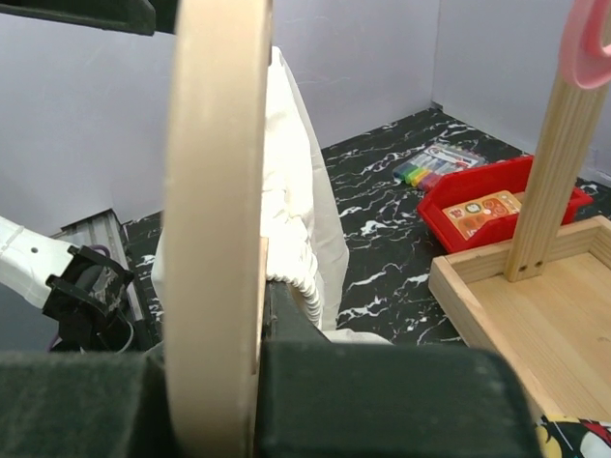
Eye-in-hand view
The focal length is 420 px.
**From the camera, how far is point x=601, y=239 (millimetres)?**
553

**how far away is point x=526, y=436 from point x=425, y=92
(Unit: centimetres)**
102.0

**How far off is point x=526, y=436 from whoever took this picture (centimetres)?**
3.1

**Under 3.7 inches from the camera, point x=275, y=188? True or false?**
False

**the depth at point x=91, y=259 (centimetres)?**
46.0

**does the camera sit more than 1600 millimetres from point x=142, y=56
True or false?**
False

